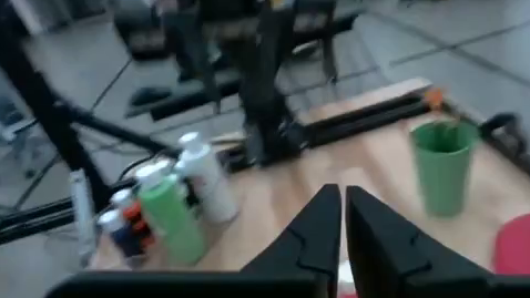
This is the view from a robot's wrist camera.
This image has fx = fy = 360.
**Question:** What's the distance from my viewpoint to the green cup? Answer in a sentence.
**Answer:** The camera depth at the green cup is 466 mm.

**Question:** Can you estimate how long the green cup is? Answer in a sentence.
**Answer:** The span of the green cup along its longest direction is 146 mm.

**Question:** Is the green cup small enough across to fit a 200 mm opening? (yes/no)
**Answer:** yes

